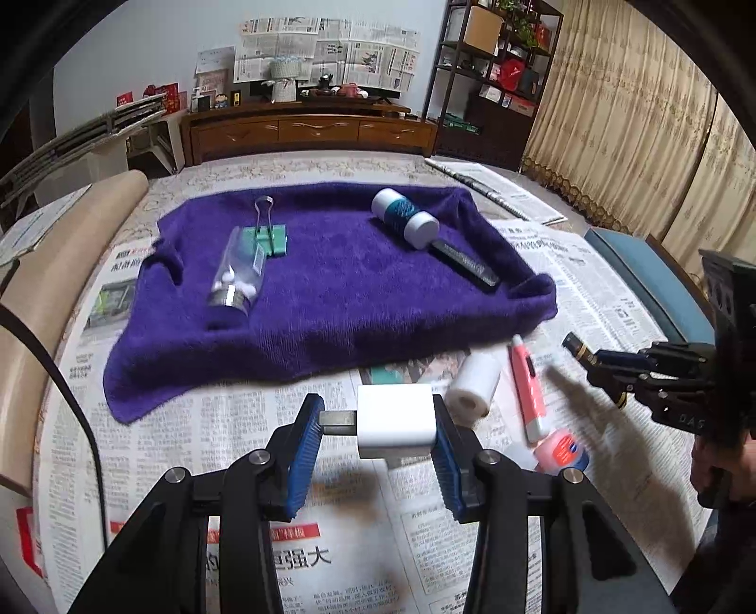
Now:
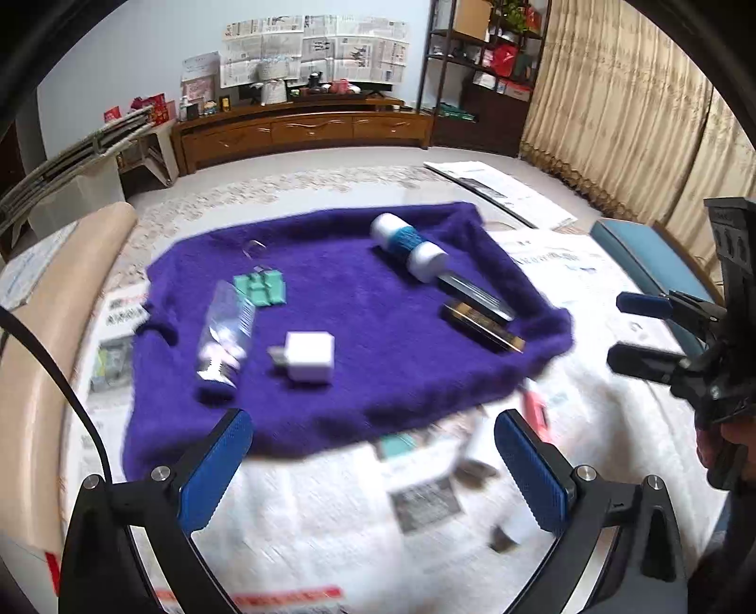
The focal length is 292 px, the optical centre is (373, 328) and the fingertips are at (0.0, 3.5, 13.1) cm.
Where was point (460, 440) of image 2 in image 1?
[447, 380]
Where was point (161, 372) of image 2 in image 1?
[162, 294]
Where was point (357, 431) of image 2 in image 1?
[347, 357]
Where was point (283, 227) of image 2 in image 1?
[291, 194]
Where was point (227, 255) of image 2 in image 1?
[235, 213]
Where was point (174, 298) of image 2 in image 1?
[182, 242]
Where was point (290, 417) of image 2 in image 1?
[285, 330]
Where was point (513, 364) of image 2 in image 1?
[497, 311]
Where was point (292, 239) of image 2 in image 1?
[298, 206]
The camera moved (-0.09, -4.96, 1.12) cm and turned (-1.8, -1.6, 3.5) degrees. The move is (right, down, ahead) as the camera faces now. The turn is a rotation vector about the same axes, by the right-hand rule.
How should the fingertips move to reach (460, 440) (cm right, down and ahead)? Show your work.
In image 1: (447, 380)
Lens distortion: too large to triangulate
Estimated depth ≈ 18.3 cm
Right of the camera ≈ 6.0 cm
Down from the camera ≈ 7.6 cm
From the fingertips = (right, down, depth) - fingertips = (6.0, 7.6, 18.3) - (0.0, 3.5, 13.1) = (6.0, 4.1, 5.2) cm
Between the fingers? no
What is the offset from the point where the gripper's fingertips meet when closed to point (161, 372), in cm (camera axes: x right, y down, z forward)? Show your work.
In image 1: (162, 294)
Lens distortion: too large to triangulate
Estimated depth ≈ 16.1 cm
Right of the camera ≈ -14.7 cm
Down from the camera ≈ 3.0 cm
From the fingertips = (right, down, depth) - fingertips = (-14.7, 3.0, 16.1) - (0.0, 3.5, 13.1) = (-14.7, -0.5, 3.0) cm
Between the fingers? no
